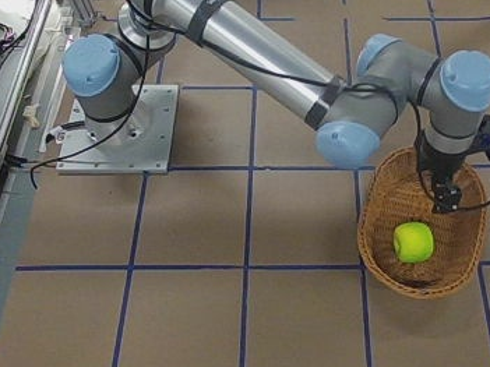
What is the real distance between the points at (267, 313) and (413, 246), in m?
0.32
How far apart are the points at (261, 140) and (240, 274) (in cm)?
33.9
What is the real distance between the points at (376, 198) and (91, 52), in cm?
65.7
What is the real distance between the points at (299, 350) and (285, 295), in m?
0.11
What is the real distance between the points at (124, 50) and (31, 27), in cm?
160.4
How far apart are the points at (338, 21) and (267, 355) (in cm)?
91.6
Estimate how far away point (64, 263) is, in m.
1.07
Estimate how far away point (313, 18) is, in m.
1.43
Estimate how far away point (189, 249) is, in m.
1.09
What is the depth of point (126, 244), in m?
1.09
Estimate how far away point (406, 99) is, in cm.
71.0
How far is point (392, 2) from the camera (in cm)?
145.5
